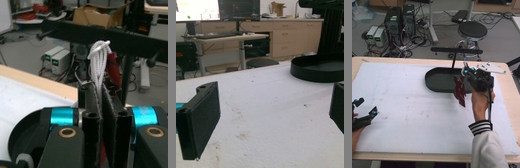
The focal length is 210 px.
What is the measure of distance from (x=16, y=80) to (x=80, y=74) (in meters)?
1.20

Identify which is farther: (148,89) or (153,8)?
(148,89)

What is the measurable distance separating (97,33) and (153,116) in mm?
179

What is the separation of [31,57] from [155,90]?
1220 millimetres

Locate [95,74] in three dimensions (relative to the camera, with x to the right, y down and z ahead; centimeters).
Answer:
(0.7, -0.5, 11.8)

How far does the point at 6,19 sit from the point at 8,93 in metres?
2.17

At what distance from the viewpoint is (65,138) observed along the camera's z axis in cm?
6.5

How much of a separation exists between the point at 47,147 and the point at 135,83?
5.884ft

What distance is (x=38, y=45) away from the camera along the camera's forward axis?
7.697 feet

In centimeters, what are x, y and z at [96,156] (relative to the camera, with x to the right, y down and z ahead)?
(0.5, 3.0, 8.4)

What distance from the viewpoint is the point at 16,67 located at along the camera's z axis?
6.269 feet

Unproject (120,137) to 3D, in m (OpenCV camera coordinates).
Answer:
(0.014, 0.021, 0.081)

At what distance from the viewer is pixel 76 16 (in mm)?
2699

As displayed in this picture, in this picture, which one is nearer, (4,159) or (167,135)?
(167,135)

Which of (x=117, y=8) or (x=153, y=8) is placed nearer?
(x=153, y=8)

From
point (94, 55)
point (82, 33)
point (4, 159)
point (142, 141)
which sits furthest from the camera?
point (4, 159)

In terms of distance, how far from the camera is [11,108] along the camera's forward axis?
0.41m

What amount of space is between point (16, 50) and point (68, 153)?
7.639 ft

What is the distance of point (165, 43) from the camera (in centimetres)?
21.6

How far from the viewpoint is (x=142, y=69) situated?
188.2 centimetres

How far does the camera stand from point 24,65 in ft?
6.40

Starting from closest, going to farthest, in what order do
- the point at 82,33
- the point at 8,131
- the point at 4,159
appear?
1. the point at 82,33
2. the point at 4,159
3. the point at 8,131

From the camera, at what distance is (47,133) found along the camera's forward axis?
7.8 centimetres
